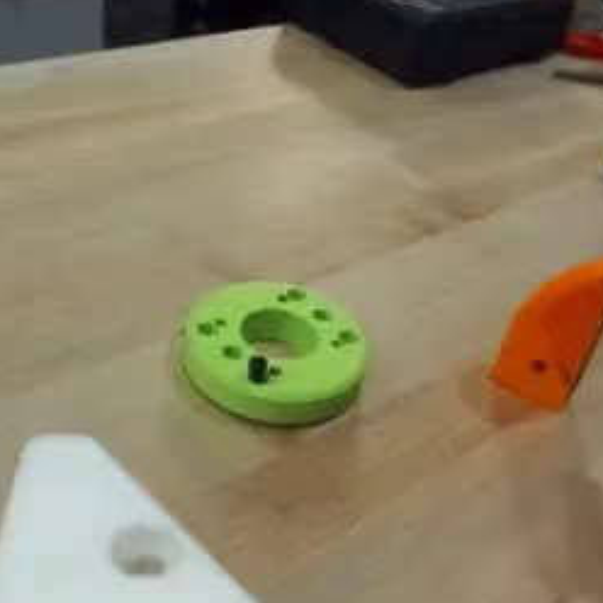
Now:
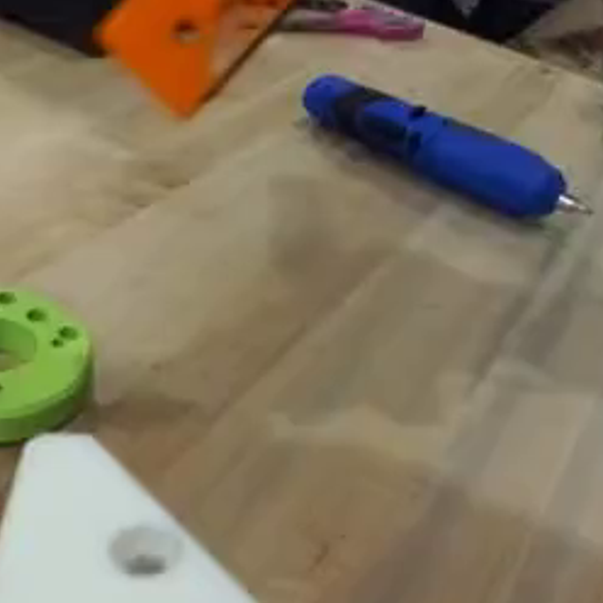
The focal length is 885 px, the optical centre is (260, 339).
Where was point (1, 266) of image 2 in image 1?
[295, 266]
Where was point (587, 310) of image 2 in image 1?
out of view
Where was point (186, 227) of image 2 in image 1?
[471, 259]
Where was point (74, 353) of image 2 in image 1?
[350, 356]
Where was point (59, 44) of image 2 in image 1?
[379, 73]
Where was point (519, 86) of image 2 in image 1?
out of view
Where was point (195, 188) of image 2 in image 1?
[487, 224]
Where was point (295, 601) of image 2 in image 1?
out of view
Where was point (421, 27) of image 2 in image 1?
out of view
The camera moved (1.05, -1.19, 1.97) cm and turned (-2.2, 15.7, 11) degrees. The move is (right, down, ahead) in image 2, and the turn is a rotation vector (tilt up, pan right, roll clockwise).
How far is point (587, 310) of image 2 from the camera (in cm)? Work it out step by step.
Same point in image 1: out of view, so can't triangulate
Estimated depth ≈ 54.6 cm
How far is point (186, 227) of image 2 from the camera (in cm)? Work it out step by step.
Same point in image 1: (471, 259)
Lens distortion: small
Without the rotation = (471, 259) rotated by (2.2, -15.7, -11) degrees = (205, 212)
Parallax in x = 205 − 186 = 19 px
Pixels from centre = 205 − 260 = -55 px
Depth = (focal length × move right − pixels from centre × move ahead) / parallax = (885 × 1.05 − (-55) × 1.97) / 19 = (929.25 − (-108.35)) / 19 = 1037.6 / 19 = 54.6 cm
